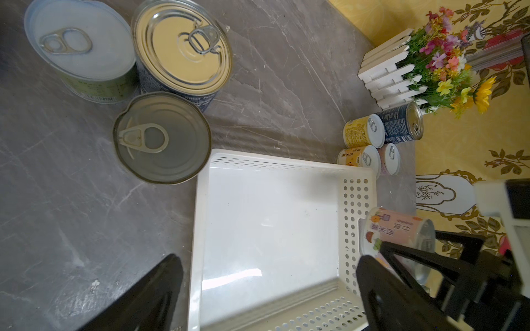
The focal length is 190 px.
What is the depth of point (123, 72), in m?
0.182
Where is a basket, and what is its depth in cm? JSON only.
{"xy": [280, 210], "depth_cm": 33.9}
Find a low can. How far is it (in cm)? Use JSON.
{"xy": [183, 48], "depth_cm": 17.0}
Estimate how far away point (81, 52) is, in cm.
16.6
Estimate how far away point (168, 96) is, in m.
0.159
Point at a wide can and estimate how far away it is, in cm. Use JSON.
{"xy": [78, 33], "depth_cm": 16.7}
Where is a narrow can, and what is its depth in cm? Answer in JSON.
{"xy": [402, 119], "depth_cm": 41.9}
